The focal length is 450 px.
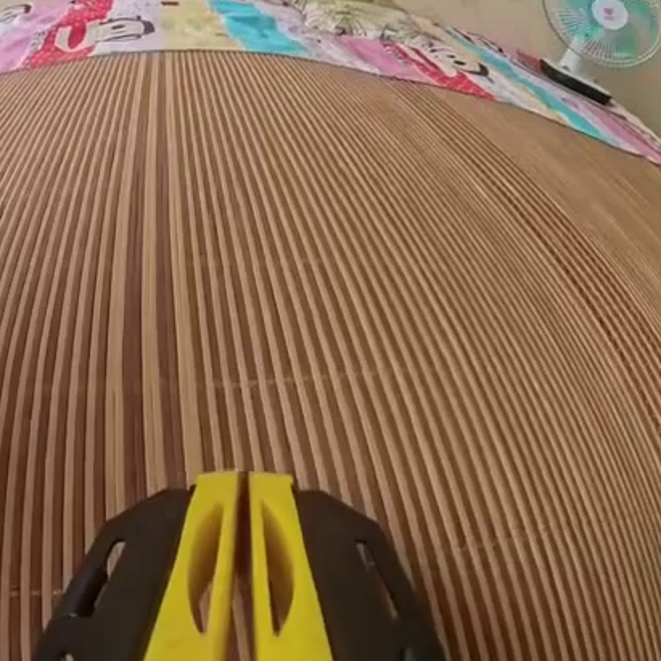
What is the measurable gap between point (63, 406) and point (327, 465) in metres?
0.133

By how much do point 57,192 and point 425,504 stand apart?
1.128 feet

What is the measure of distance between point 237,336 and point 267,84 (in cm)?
45.4

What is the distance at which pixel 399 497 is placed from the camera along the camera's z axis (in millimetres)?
199

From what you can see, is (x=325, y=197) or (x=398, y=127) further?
(x=398, y=127)

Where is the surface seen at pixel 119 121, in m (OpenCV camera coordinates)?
(-0.198, -0.227, 0.421)

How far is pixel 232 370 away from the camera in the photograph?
22.8 cm

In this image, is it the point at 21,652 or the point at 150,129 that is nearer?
the point at 21,652

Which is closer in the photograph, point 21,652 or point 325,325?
point 21,652

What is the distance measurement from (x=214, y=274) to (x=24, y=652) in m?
0.230

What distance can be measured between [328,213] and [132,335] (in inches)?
7.19

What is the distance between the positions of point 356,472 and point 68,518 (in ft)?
0.434

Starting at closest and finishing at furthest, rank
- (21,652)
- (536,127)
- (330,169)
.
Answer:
(21,652)
(330,169)
(536,127)

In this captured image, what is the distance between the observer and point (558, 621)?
0.569 ft

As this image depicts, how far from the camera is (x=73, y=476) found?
17.0 centimetres

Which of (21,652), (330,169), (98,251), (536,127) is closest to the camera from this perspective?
(21,652)

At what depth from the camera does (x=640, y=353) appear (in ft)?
1.162

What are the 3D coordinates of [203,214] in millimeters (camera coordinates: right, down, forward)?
(-87, -87, 322)

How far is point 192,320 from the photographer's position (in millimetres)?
246

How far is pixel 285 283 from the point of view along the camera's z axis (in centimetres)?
28.3

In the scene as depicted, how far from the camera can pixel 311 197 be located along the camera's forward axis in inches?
14.36

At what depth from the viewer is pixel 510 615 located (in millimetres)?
171

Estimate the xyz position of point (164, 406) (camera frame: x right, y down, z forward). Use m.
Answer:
(-0.079, 0.034, 0.205)
